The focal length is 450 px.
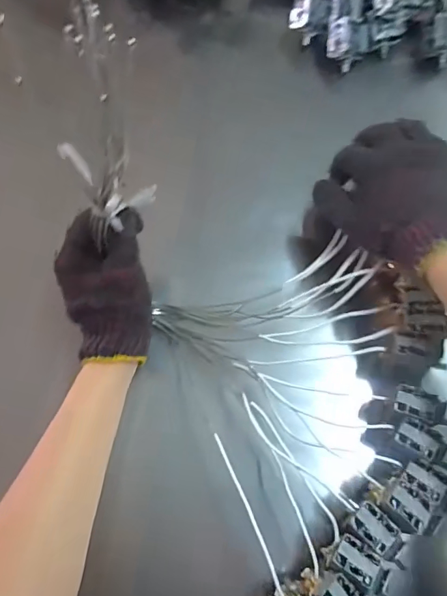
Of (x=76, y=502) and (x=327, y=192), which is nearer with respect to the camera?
(x=76, y=502)

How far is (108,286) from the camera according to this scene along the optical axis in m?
0.356

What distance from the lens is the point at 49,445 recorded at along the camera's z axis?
336mm

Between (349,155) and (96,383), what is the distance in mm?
297

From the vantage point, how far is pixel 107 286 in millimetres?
356

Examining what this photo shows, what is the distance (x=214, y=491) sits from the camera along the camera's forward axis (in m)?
0.431

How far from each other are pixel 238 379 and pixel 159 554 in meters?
0.186

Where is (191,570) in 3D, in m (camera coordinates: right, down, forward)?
(-0.029, 0.251, 0.412)

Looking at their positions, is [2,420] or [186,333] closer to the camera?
[186,333]

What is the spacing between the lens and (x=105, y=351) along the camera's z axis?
361 mm

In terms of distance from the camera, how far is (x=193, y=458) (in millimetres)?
439

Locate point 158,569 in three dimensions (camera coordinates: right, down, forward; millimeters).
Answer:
(-61, 252, 414)

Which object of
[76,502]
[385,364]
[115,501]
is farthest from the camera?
[115,501]

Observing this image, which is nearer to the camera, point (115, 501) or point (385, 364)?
point (385, 364)

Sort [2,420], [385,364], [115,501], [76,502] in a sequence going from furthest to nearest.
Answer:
[2,420]
[115,501]
[385,364]
[76,502]

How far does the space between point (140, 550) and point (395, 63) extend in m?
0.615

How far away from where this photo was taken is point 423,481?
32.8 centimetres

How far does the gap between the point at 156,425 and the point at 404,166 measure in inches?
12.92

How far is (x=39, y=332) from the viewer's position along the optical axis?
0.709 m

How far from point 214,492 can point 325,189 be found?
30.7cm

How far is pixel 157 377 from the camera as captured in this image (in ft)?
1.453

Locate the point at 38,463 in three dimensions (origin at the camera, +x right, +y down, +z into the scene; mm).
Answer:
(-136, 122, 328)

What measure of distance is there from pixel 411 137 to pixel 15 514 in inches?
16.83
